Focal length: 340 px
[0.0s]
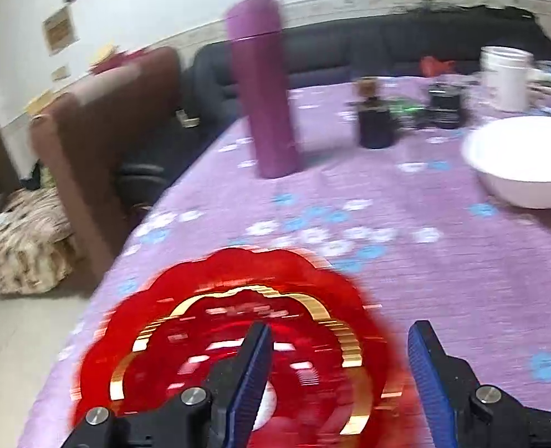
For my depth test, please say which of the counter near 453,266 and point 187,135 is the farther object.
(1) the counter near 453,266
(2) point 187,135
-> (2)
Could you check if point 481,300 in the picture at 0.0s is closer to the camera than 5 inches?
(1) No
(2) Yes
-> (1)
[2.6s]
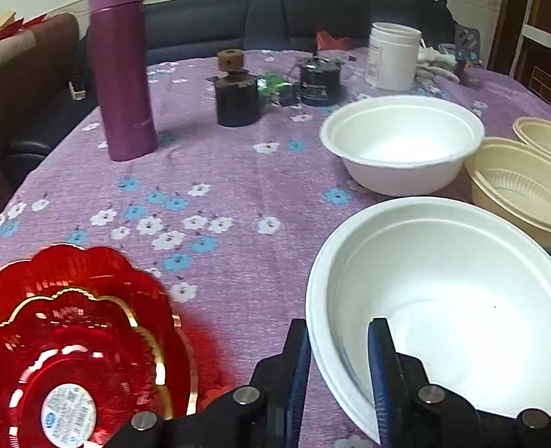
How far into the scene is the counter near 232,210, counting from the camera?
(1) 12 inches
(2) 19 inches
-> (1)
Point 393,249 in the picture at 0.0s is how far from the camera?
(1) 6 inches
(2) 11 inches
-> (2)
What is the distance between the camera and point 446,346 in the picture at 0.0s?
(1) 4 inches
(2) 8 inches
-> (2)
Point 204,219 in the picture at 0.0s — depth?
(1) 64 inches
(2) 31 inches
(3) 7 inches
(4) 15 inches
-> (4)
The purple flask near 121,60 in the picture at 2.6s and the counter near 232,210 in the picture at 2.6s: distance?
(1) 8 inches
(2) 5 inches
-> (1)
